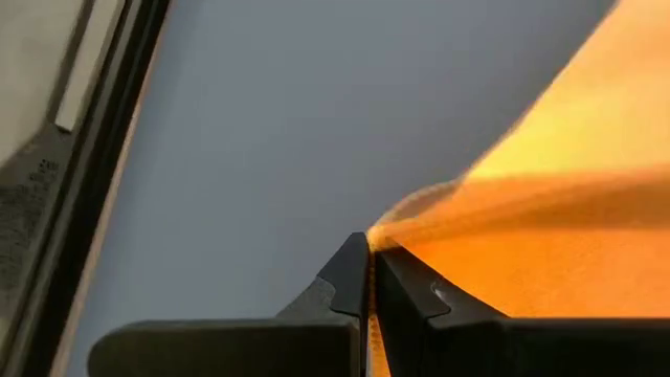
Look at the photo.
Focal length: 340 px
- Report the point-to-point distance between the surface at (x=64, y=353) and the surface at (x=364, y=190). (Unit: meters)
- about 0.206 meters
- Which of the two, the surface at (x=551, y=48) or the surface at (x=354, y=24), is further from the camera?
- the surface at (x=354, y=24)
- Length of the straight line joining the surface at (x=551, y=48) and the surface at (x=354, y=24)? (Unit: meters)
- about 0.116 meters
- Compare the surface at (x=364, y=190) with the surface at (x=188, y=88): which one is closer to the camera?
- the surface at (x=364, y=190)
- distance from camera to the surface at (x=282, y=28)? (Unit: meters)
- about 0.233 meters
